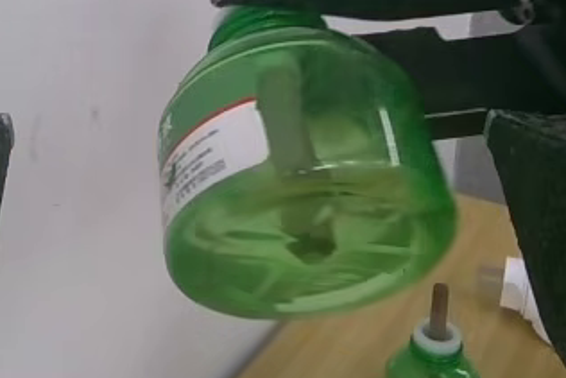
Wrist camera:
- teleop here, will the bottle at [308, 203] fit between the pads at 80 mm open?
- yes
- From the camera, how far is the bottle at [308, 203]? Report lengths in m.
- 0.104 m
